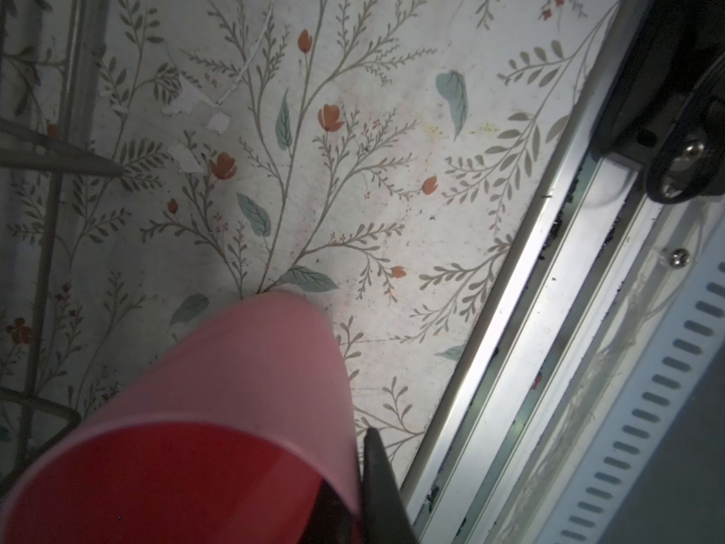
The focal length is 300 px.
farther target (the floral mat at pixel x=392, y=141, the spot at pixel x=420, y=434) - The spot at pixel x=420, y=434
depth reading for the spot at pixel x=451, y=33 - 14.1 cm
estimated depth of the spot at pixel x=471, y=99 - 14.7 cm
